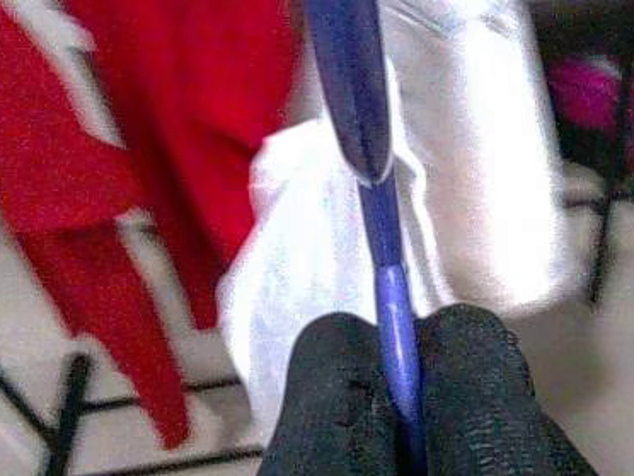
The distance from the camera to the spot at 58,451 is 97.6cm.
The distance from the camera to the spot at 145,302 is 74.4cm.
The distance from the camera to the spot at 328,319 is 9.4cm.
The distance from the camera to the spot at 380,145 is 8.2cm.
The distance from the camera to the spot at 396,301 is 8.2cm.
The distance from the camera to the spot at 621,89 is 81.7cm.
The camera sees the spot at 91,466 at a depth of 97.2cm.
